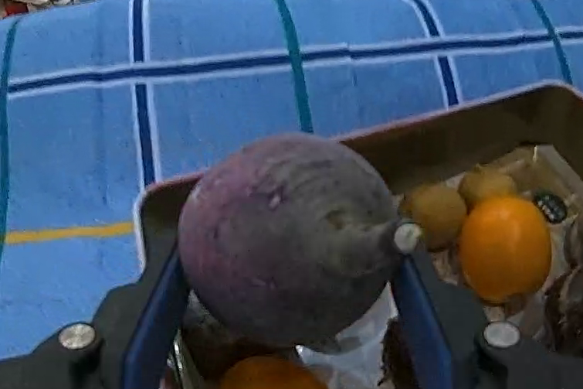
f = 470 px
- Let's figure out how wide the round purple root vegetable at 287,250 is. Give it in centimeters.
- 5 cm.
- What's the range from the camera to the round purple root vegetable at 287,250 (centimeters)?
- 9 cm.
